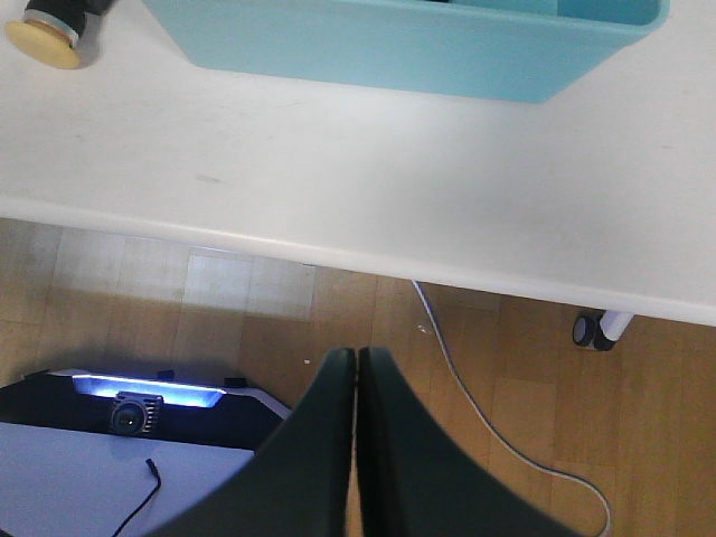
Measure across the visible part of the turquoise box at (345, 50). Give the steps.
Physical size ≈ 21.8 cm
Edge pixels: (184, 50), (616, 50)
Size in pixels = 616 - 184 = 432 px
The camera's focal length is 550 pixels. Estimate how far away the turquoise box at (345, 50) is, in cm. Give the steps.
Distance from the camera = focal length * physical size / size in pixels = 550 * 21.8 / 432 = 27.8 cm
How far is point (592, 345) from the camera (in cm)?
113.1
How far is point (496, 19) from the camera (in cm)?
23.3
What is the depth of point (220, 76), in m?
0.327
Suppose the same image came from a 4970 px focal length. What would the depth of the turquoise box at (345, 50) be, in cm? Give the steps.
Distance from the camera = focal length * physical size / size in pixels = 4970 * 21.8 / 432 = 250.8 cm
